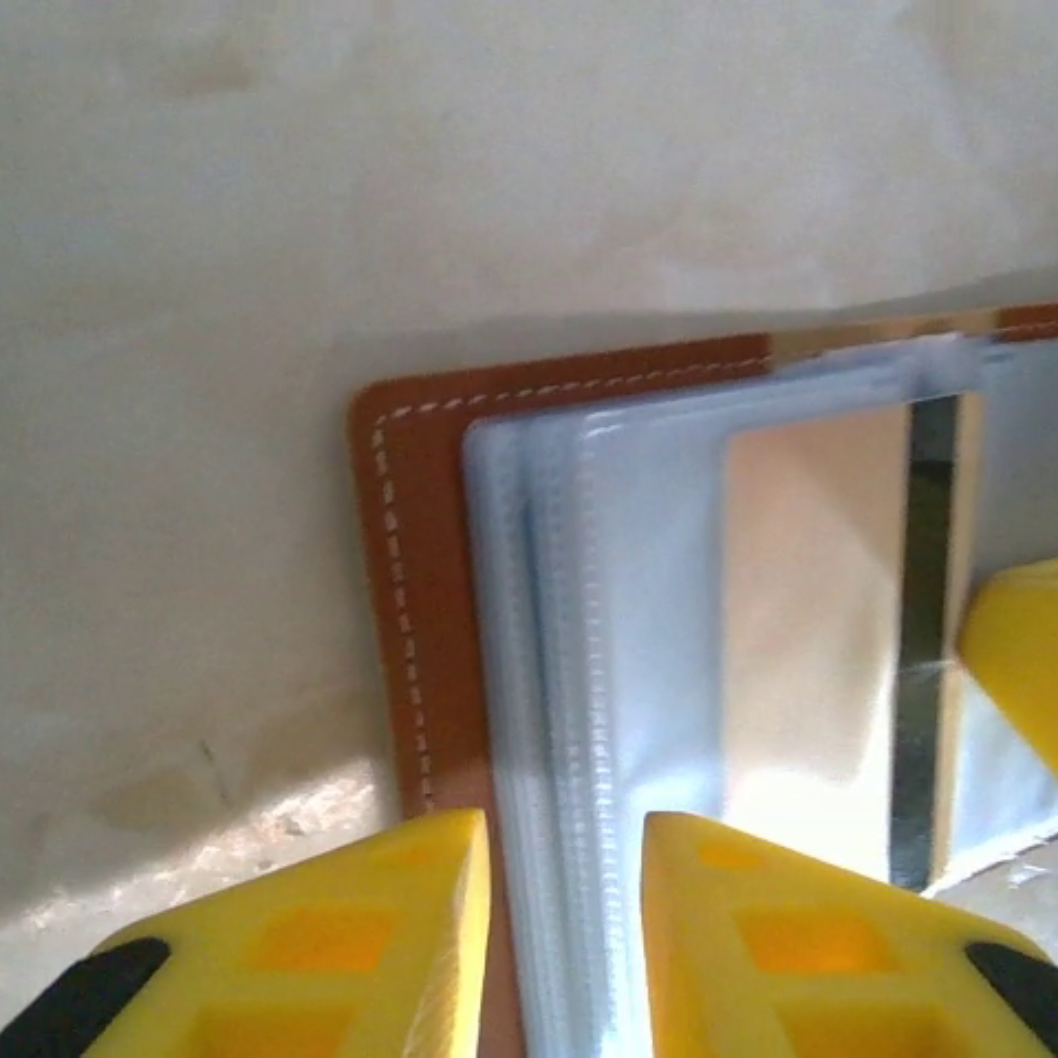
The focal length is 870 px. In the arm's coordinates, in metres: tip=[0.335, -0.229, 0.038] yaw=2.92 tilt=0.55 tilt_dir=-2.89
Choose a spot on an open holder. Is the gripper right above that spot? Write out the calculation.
Open holder: at (393, 596)
Where the gripper would land: (512, 797)
Gap right in the picture ~ -0.013 m
Gap up in the picture ~ 0.026 m
Picture right, in the arm's axes = (cos(yaw), sin(yaw)) = (cos(2.92), sin(2.92)) = (-0.976, 0.220)
Picture up, in the arm's axes = (-sin(yaw), cos(yaw)) = (-0.220, -0.976)
Move = gap right * picture right + gap up * picture up = -0.013 * (-0.976, 0.220) + 0.026 * (-0.220, -0.976) = (0.007, -0.028) m
Target = tip + move = (0.335, -0.229) + (0.007, -0.028) = (0.342, -0.257) m
Length of the move = sqrt(0.007**2 + (-0.028)**2) = 0.029 m
Lined up (within 0.02 m)? 0.029 >= 0.02, so no
